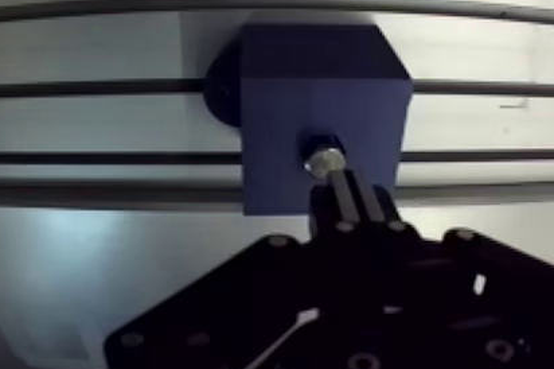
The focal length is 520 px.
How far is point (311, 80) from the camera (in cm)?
21.8
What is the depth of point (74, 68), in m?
0.287
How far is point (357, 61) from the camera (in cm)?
23.4
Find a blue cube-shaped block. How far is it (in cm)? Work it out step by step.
Location: (326, 84)
Opposite edges: (242, 120), (405, 117)
Size in pixels = sqrt((405 - 242)^2 + (120 - 117)^2) = 163 px
Physical size: about 7.3 cm
Depth = focal length * physical size / size in pixels = 520 * 7.3 / 163 = 23.3 cm
